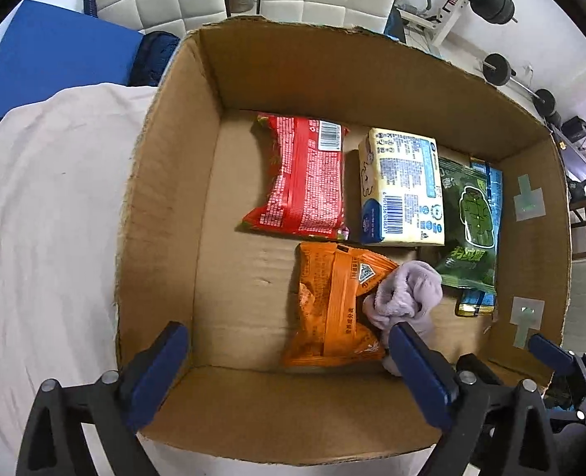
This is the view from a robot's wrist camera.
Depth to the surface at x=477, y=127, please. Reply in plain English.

In camera coordinates, the surface at x=477, y=127 has a depth of 183 millimetres.

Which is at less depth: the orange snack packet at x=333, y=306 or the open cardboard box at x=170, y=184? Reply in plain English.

When the orange snack packet at x=333, y=306 and the open cardboard box at x=170, y=184 are compared by distance to the camera, the closer is the open cardboard box.

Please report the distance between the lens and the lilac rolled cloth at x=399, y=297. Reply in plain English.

The depth of the lilac rolled cloth at x=399, y=297 is 161 millimetres.

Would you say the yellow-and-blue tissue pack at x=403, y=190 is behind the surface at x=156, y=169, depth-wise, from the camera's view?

Yes.

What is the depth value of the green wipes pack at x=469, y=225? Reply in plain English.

The green wipes pack at x=469, y=225 sits 176 millimetres from the camera.

